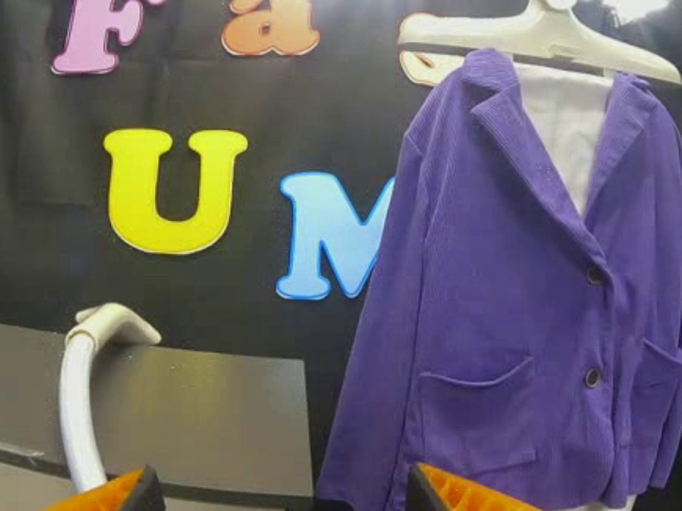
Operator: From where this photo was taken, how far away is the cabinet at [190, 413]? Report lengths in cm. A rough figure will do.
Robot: Looks like 45 cm.
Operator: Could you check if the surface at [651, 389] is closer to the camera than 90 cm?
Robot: Yes
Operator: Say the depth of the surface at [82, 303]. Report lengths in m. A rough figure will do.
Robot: It's roughly 1.03 m from the lens.
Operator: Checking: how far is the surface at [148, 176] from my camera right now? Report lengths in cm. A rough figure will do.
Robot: Roughly 107 cm.
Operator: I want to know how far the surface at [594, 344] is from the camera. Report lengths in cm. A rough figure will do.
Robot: 51 cm or so.
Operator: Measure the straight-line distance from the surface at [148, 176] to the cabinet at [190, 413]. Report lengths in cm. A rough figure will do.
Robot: Just about 78 cm.
